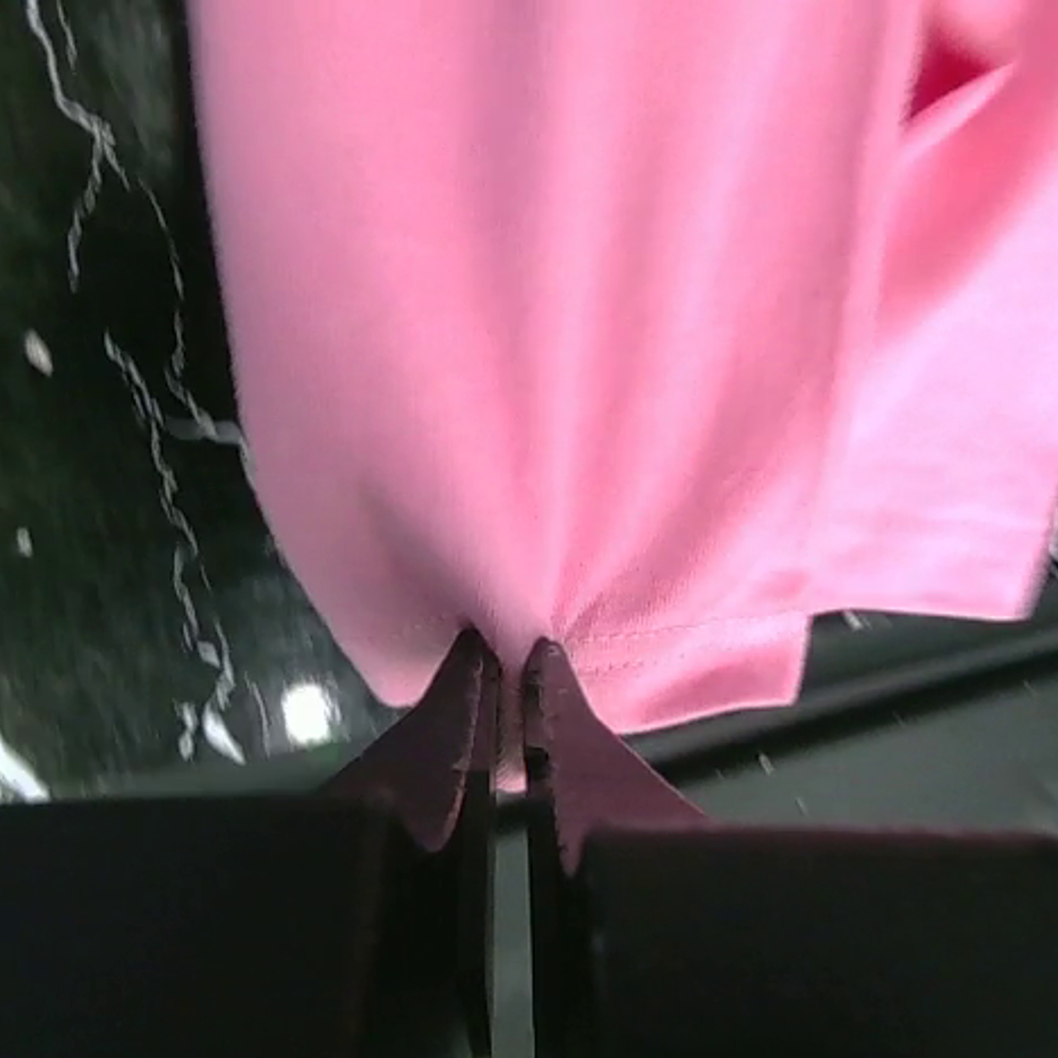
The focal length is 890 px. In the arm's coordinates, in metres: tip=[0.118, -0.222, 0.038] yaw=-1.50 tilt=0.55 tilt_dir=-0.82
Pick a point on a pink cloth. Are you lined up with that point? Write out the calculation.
Pink cloth: at (671, 329)
Spot straight below the gripper: (515, 666)
Error right in the image ≈ 0.042 m
Error up in the image ≈ 0.047 m
Image right, in the arm's axes = (cos(yaw), sin(yaw)) = (cos(-1.50), sin(-1.50)) = (0.071, -0.997)
Image up, in the arm's axes = (-sin(yaw), cos(yaw)) = (0.997, 0.071)
Move = error right × image right + error up × image up = 0.042 × (0.071, -0.997) + 0.047 × (0.997, 0.071) = (0.050, -0.039) m
Goal = tip + move = (0.118, -0.222) + (0.050, -0.039) = (0.168, -0.261) m
Length of the move = √(0.050² + (-0.039)²) = 0.063 m
Lined up (within 0.02 m)? 0.063 ≥ 0.02, so no
